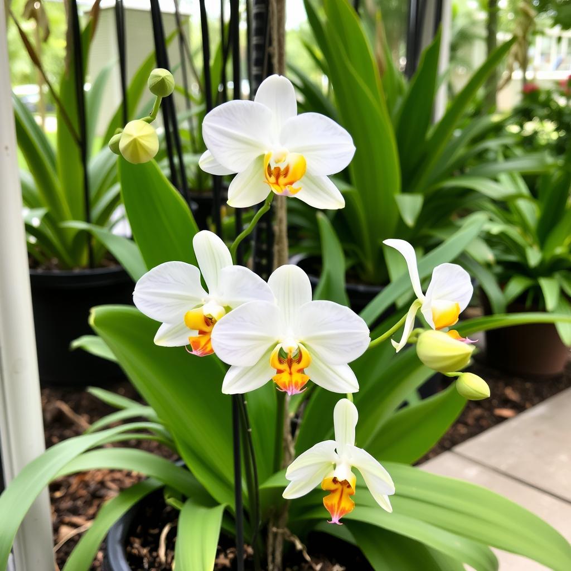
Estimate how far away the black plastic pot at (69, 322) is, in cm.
151.8
